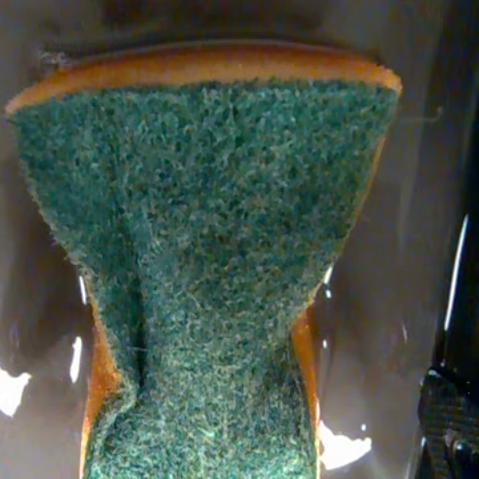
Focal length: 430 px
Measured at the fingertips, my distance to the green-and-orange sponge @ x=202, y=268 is 0.04m.
